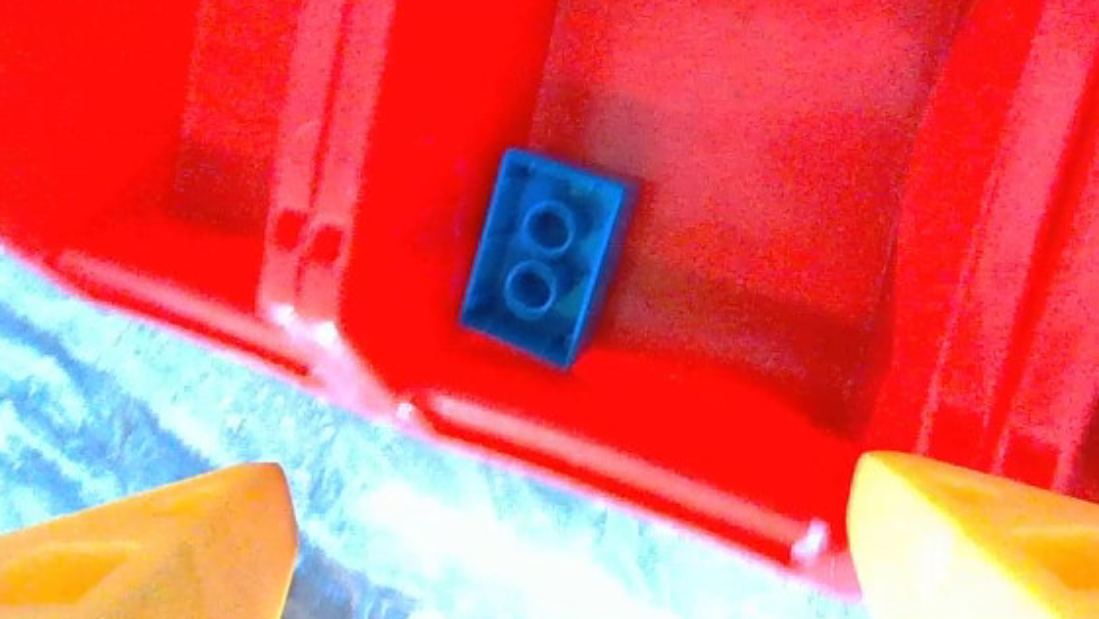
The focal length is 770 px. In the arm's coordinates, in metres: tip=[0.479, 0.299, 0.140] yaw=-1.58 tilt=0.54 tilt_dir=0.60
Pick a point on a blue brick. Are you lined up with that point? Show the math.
Blue brick: pixel (553, 232)
Where the gripper would land: (708, 338)
Error right in the picture ≈ -0.034 m
Error up in the picture ≈ 0.029 m
Picture right, in the arm's axes = (cos(yaw), sin(yaw)) = (cos(-1.58), sin(-1.58)) = (-0.009, -1.000)
Picture up, in the arm's axes = (-sin(yaw), cos(yaw)) = (1.000, -0.009)
Move = error right × picture right + error up × picture up = -0.034 × (-0.009, -1.000) + 0.029 × (1.000, -0.009) = (0.029, 0.034) m
Target = tip + move = (0.479, 0.299) + (0.029, 0.034) = (0.508, 0.333) m
Distance to move = √(0.029² + 0.034²) = 0.045 m
Lined up (within 0.02 m)? 0.045 ≥ 0.02, so no
